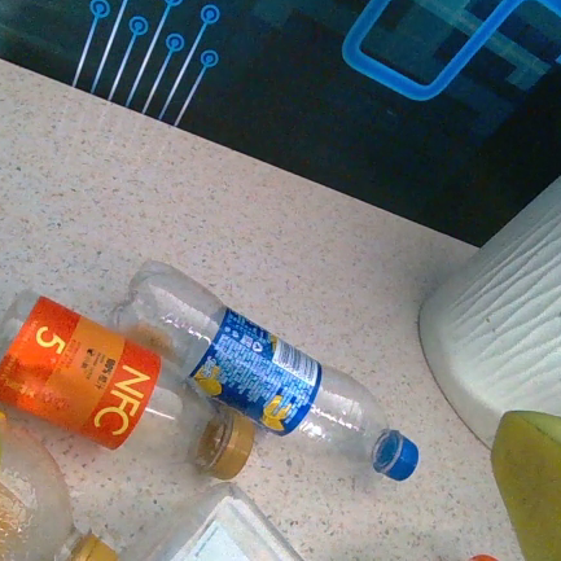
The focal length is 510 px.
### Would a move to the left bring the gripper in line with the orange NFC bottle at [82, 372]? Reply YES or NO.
YES

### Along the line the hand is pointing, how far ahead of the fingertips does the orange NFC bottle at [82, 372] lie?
approx. 130mm

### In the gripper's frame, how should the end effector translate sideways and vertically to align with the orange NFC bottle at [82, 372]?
left 82mm / down 99mm

